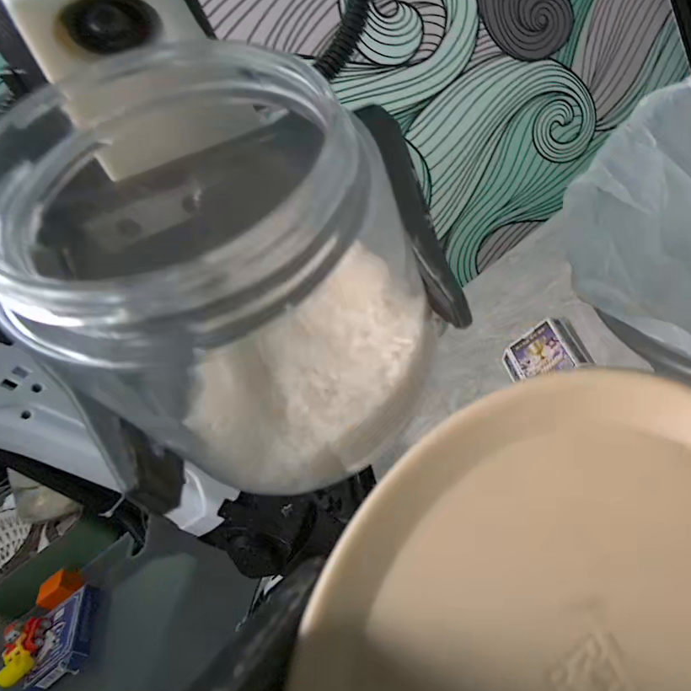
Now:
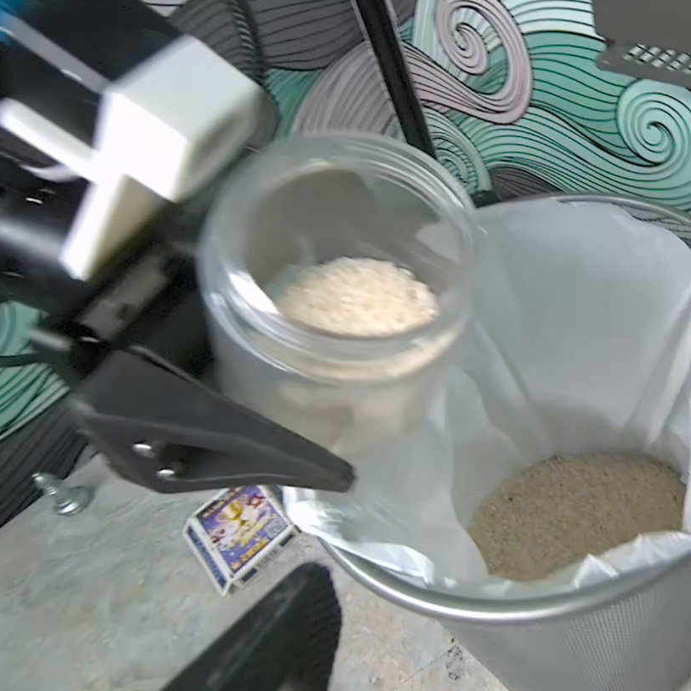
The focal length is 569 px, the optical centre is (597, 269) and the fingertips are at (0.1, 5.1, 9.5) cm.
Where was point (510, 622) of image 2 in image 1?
out of view
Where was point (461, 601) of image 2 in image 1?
out of view
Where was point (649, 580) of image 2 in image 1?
out of view
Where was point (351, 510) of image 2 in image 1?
[623, 298]
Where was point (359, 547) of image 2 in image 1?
[631, 319]
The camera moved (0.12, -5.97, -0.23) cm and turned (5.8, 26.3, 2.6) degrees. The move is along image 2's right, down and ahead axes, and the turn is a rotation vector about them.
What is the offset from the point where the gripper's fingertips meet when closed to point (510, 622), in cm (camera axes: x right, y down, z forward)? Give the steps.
Same point in image 1: out of view, so can't triangulate
Estimated depth ≈ 21.8 cm
Right of the camera ≈ -3.4 cm
Down from the camera ≈ 12.6 cm
From the fingertips = (right, down, depth) − fingertips = (-3.4, 12.6, 21.8) − (0.1, 5.1, 9.5) = (-3.5, 7.5, 12.3) cm
Between the fingers? no
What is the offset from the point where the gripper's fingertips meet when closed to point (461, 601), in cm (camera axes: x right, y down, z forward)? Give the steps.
Same point in image 1: out of view, so can't triangulate
Estimated depth ≈ 22.2 cm
Right of the camera ≈ -5.4 cm
Down from the camera ≈ 12.1 cm
From the fingertips = (right, down, depth) − fingertips = (-5.4, 12.1, 22.2) − (0.1, 5.1, 9.5) = (-5.5, 7.0, 12.7) cm
Between the fingers? no
